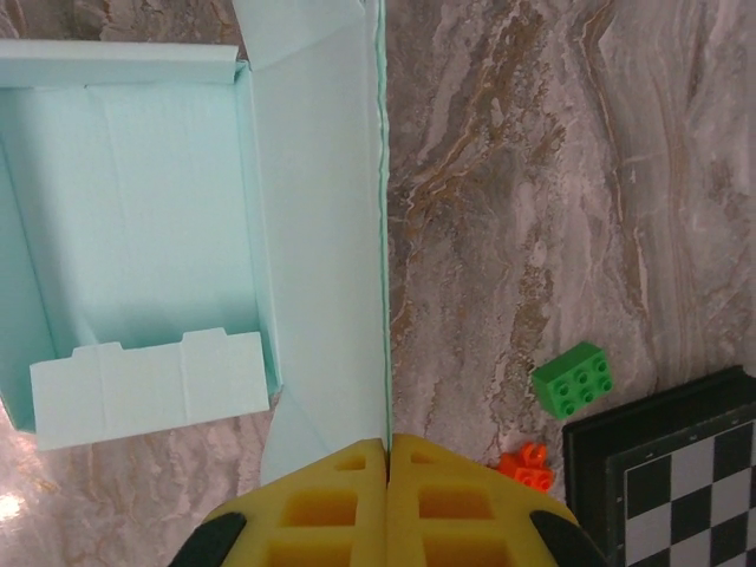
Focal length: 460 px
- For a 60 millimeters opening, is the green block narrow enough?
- Yes
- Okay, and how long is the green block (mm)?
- 51 millimeters
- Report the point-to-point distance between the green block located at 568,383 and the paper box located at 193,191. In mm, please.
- 257 millimeters
